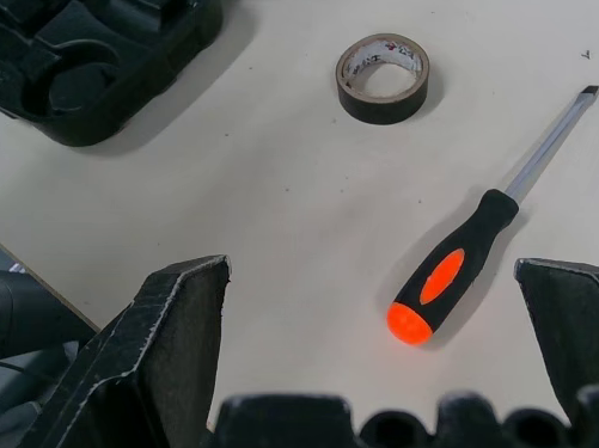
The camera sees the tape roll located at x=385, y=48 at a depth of 10.6 in.
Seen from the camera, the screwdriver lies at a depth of 8.1 in.
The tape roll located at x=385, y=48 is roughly 2.0 in across.
